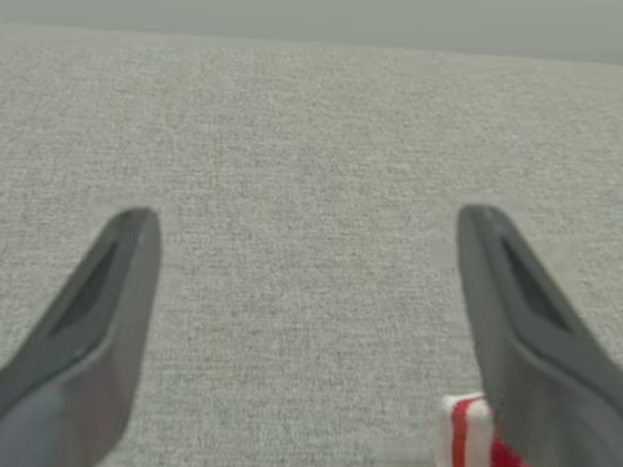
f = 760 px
Comparing how far the surface at x=262, y=98 and the surface at x=175, y=25 are from the camera, the nearer is the surface at x=262, y=98.
The camera is separated from the surface at x=288, y=237 by 28.0 cm.
For the surface at x=381, y=316 versus the surface at x=27, y=59, the deeper object is the surface at x=27, y=59.
The camera's distance to the surface at x=574, y=234 is greater than its distance to the surface at x=116, y=317 by 21.7 cm.
The Euclidean distance from the surface at x=27, y=59 to the surface at x=116, y=317 measures 32.2 cm.
